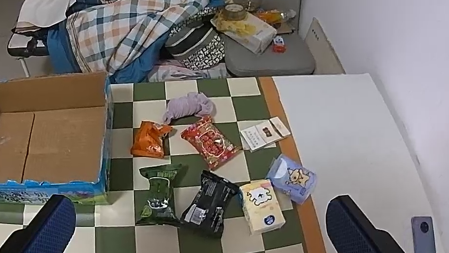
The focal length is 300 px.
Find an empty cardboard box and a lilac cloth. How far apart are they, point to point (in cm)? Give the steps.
Empty cardboard box: at (36, 140), depth: about 61.6 cm
Lilac cloth: at (190, 106), depth: about 67.2 cm
Offset in the image plane: about 36.3 cm
Depth offset = 67.2 - 61.6 = 5.6 cm
Total distance = sqrt(offset in the image plane^2 + depth offset^2) = sqrt(36.3^2 + 5.6^2) = 36.7 cm
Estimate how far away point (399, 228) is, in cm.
54.8
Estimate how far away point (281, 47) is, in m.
1.283
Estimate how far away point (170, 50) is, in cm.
125.7
